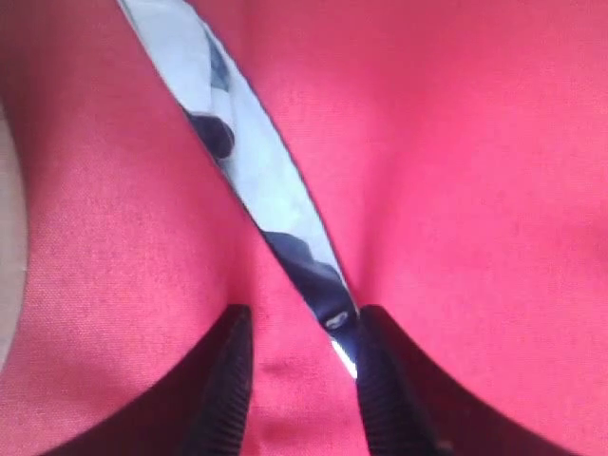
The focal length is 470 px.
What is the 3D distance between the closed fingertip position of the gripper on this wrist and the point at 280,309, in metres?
0.01

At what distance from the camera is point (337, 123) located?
0.12 m

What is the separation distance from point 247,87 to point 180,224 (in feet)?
0.12

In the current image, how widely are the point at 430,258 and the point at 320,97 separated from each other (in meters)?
0.05

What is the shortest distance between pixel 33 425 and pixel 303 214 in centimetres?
8.1

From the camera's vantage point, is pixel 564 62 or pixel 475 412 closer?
pixel 475 412

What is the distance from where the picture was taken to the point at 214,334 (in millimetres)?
98

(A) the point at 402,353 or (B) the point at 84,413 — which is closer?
(A) the point at 402,353

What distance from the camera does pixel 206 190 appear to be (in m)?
0.11

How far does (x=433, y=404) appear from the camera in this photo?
0.07m

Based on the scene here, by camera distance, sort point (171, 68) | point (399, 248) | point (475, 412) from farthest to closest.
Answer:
point (399, 248) > point (171, 68) > point (475, 412)

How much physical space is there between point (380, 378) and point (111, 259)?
0.07m

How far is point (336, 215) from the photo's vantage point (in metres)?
0.12

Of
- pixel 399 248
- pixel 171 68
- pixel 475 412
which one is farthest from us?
pixel 399 248

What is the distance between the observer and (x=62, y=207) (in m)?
0.10

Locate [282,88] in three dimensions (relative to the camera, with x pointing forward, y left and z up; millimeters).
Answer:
(111, 5, 28)

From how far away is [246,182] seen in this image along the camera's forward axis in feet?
0.37

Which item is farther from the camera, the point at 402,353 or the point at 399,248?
the point at 399,248

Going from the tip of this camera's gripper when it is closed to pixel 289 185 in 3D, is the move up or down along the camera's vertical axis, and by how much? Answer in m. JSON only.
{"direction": "up", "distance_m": 0.040}

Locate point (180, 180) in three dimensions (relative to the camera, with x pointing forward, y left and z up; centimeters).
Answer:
(11.0, 2.9, 0.7)

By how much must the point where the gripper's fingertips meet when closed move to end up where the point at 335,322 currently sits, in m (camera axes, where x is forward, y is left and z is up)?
(0.006, -0.007, 0.003)

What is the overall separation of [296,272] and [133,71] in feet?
0.20

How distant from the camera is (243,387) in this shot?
0.341 ft

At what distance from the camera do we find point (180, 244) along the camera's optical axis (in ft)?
0.37

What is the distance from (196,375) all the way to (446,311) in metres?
0.08

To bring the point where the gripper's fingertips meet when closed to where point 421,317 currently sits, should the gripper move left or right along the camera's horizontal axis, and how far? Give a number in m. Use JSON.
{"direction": "right", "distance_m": 0.032}

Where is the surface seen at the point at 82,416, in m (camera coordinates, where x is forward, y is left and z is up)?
(0.114, 0.053, -0.050)
